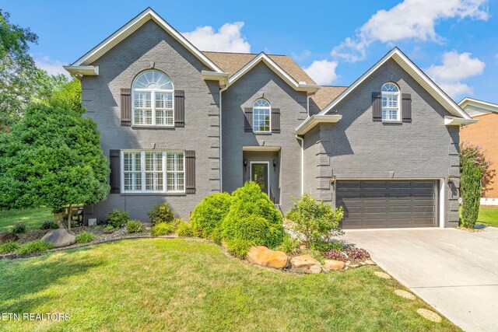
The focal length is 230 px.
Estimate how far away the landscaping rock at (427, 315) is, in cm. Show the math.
Opposite edges: (417, 309), (441, 320)
Real span ≈ 43.0 cm
Span in the image = sqrt((441 - 417)^2 + (320 - 309)^2) = 26 px
Distance = focal length * real span / span in the image = 230 * 43.0 / 26 = 380.4 cm
